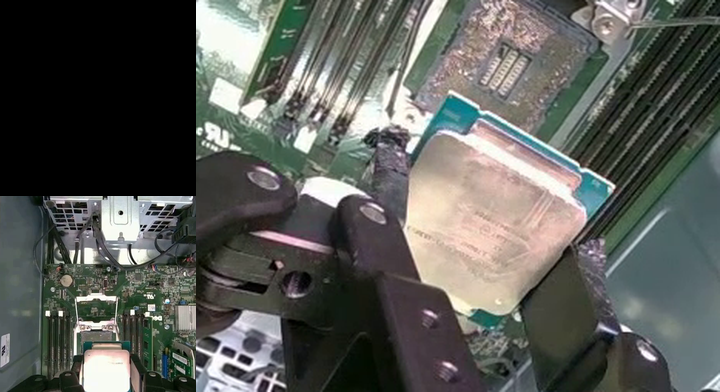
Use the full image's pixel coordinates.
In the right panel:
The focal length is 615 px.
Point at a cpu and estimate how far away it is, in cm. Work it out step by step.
Location: (497, 217)
Opposite edges: (410, 171), (558, 260)
Size in pixels = sqrt((558 - 410)**2 + (260 - 171)**2) = 173 px
Physical size ~ 4.2 cm
Depth = focal length * physical size / size in pixels = 615 * 4.2 / 173 = 14.9 cm
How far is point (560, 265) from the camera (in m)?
0.150
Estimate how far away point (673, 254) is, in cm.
24.9
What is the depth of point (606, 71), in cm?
24.3
